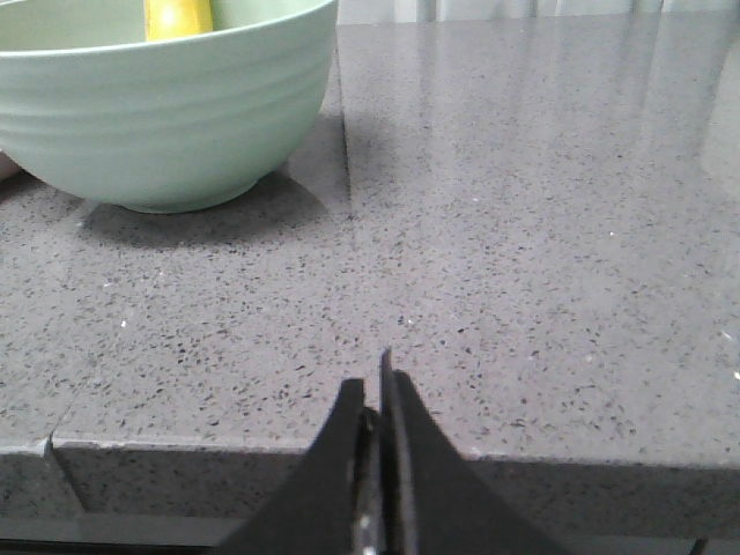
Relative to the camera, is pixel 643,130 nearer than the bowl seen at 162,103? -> No.
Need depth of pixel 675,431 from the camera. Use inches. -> Approximately 6.8 in.
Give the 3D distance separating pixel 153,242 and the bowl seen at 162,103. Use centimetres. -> Approximately 8.0 cm.
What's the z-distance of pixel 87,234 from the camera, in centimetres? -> Approximately 29.3 cm.
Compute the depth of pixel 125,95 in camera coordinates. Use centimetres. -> Approximately 22.2 cm.
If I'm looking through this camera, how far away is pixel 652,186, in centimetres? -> Approximately 30.7 cm.
